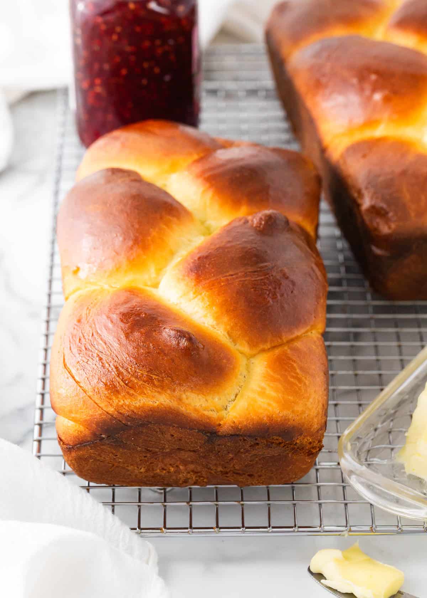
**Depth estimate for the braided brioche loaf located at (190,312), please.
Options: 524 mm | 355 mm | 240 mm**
524 mm

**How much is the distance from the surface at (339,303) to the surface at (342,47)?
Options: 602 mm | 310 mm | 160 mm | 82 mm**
160 mm

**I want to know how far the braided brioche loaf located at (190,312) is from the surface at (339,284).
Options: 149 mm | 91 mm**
149 mm

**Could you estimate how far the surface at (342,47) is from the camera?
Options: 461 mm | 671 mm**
671 mm

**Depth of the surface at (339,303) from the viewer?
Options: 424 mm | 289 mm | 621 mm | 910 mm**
621 mm

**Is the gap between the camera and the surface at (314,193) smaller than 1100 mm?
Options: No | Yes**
Yes

